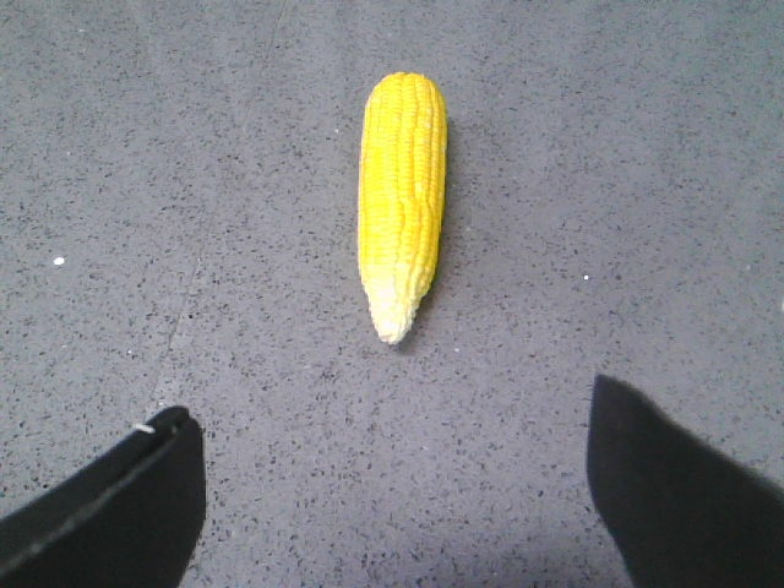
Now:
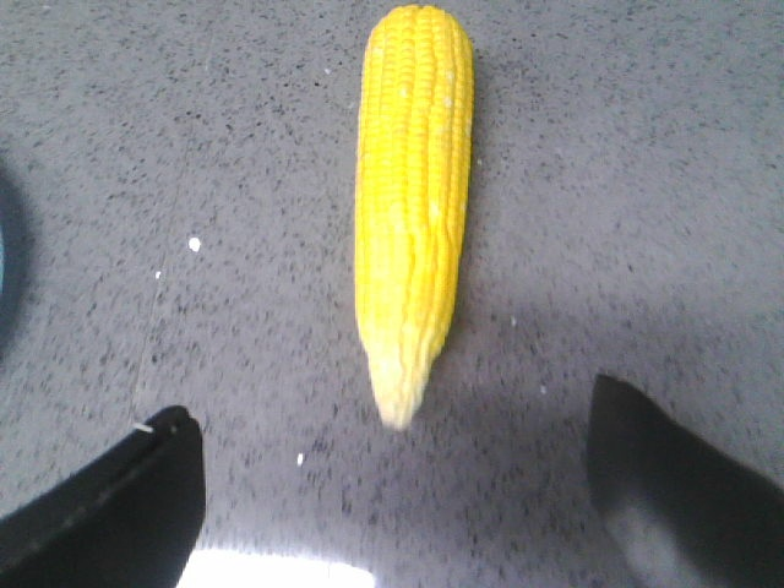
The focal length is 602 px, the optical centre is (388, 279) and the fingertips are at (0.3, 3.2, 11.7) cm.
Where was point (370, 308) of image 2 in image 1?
[370, 254]
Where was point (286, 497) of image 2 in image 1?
[297, 413]
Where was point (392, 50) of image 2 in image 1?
[386, 96]
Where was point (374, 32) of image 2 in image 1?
[373, 90]
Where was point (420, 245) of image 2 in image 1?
[408, 209]
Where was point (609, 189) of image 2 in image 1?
[555, 201]
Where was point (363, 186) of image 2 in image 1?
[364, 178]
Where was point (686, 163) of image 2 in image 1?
[613, 185]
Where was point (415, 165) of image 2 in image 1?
[404, 160]
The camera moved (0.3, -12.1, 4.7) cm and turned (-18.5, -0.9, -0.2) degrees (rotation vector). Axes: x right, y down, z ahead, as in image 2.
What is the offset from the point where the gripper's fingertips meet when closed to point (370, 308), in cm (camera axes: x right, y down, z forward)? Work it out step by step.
In image 1: (370, 254)
Lens distortion: small
With the camera's turn undone = (370, 254) rotated by (18.5, 0.9, 0.2) degrees = (379, 49)
Shift in y = 49 - 308 = -259 px
Pixels from centre = 49 - 279 = -230 px
Depth = (focal length * move down - pixels from centre * move ahead) / shift = (602 * (-12.1) - (-230) * 4.7) / (-259) = (-7284.2 - (-1081)) / (-259) = -6203.2 / (-259) = 24.0 cm
Right of the camera = (x - centre x) * depth / focal length = (370 - 388) * 24.0 / 602 = -0.7 cm
Down from the camera = (y - centre y) * depth / focal length = (308 - 279) * 24.0 / 602 = 1.2 cm
Offset = (right, down, depth) - fingertips = (-0.7, 1.2, 24.0) - (0.3, 3.2, 11.7) = (-1.0, -2.0, 12.3) cm
Is that point where the fingertips would close? no
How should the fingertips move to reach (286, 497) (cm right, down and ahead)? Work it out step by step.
In image 1: (297, 413)
Lens distortion: small
With the camera's turn undone = (297, 413) rotated by (18.5, 0.9, 0.2) degrees = (308, 216)
Shift in y = 216 - 497 = -281 px
Pixels from centre = 216 - 279 = -63 px
Depth = (focal length * move down - pixels from centre * move ahead) / shift = (602 * (-12.1) - (-63) * 4.7) / (-281) = (-7284.2 - (-296.1)) / (-281) = -6988.1 / (-281) = 24.9 cm
Right of the camera = (x - centre x) * depth / focal length = (286 - 388) * 24.9 / 602 = -4.2 cm
Down from the camera = (y - centre y) * depth / focal length = (497 - 279) * 24.9 / 602 = 9.0 cm
Offset = (right, down, depth) - fingertips = (-4.2, 9.0, 24.9) - (0.3, 3.2, 11.7) = (-4.5, 5.8, 13.2) cm
Is that point where the fingertips would close? no
